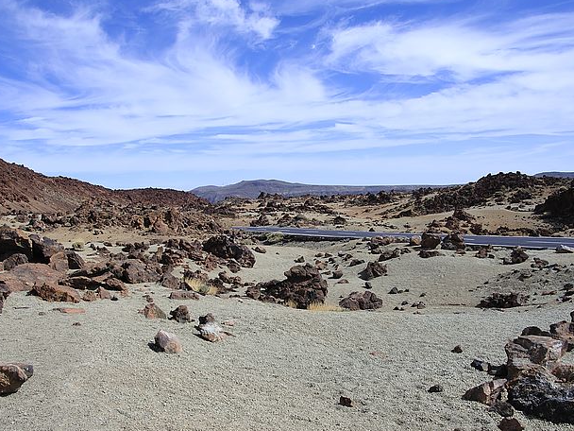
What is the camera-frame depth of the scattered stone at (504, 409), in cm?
694.1
